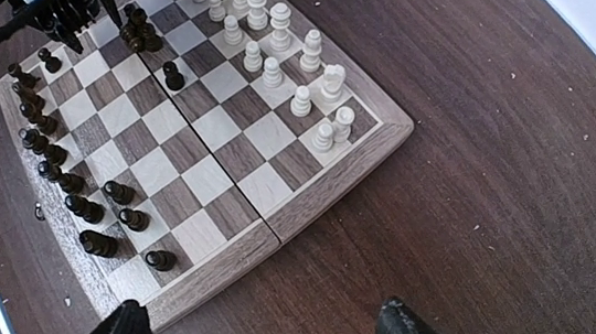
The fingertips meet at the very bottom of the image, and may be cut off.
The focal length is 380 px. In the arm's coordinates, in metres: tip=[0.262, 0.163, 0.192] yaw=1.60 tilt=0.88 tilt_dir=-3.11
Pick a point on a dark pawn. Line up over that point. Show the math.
Dark pawn: pixel (162, 260)
Going straight down, the gripper lands at: (264, 305)
Error right in the picture ≈ -0.066 m
Error up in the picture ≈ 0.029 m
Picture right, in the arm's axes = (cos(yaw), sin(yaw)) = (cos(1.60), sin(1.60)) = (-0.029, 1.000)
Picture up, in the arm's axes = (-sin(yaw), cos(yaw)) = (-1.000, -0.029)
Move = error right * picture right + error up * picture up = -0.066 * (-0.029, 1.000) + 0.029 * (-1.000, -0.029) = (-0.027, -0.067) m
Goal = tip + move = (0.262, 0.163) + (-0.027, -0.067) = (0.235, 0.096) m
Distance to move = sqrt((-0.027)^2 + (-0.067)^2) = 0.072 m
Lined up before moving (within 0.02 m)? 0.072 >= 0.02, so no
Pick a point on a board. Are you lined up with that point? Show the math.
Board: pixel (229, 176)
Going straight down, the gripper lands at: (264, 305)
Error right in the picture ≈ -0.024 m
Error up in the picture ≈ 0.094 m
Picture right, in the arm's axes = (cos(yaw), sin(yaw)) = (cos(1.60), sin(1.60)) = (-0.029, 1.000)
Picture up, in the arm's axes = (-sin(yaw), cos(yaw)) = (-1.000, -0.029)
Move = error right * picture right + error up * picture up = -0.024 * (-0.029, 1.000) + 0.094 * (-1.000, -0.029) = (-0.093, -0.027) m
Goal = tip + move = (0.262, 0.163) + (-0.093, -0.027) = (0.169, 0.136) m
Distance to move = sqrt((-0.093)^2 + (-0.027)^2) = 0.097 m
Lined up (within 0.02 m)? 0.097 >= 0.02, so no
